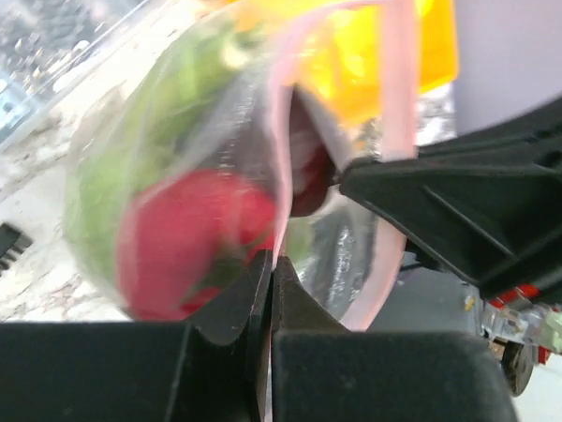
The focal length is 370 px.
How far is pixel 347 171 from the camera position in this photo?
167 mm

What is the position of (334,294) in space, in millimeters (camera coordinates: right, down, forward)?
(29, 44, 193)

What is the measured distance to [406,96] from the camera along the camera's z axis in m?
0.151

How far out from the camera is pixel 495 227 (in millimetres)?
160

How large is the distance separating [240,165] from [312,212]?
0.175 feet

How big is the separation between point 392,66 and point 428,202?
60 millimetres

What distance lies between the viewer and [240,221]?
149 millimetres

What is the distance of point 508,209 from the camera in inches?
6.07

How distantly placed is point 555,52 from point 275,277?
0.709m

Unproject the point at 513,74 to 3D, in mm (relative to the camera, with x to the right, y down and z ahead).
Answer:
(413, -242, 642)

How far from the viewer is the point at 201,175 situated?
14.9 centimetres

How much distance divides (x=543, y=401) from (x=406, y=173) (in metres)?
3.373

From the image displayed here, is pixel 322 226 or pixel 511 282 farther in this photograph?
pixel 322 226

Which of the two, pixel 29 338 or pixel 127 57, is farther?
pixel 127 57

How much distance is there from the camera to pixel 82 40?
29.8 cm

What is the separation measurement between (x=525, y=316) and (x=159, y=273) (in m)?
1.068

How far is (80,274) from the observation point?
1.046 feet

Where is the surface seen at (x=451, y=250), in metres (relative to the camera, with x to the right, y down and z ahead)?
(0.081, 0.019, 0.171)

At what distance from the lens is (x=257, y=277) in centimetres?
11.3

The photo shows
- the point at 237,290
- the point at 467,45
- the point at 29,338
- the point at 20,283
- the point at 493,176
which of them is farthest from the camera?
the point at 467,45

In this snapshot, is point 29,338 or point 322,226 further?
point 322,226

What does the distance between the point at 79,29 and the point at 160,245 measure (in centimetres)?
24.7

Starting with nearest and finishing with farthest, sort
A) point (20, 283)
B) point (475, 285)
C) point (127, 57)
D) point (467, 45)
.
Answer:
point (475, 285) < point (20, 283) < point (127, 57) < point (467, 45)
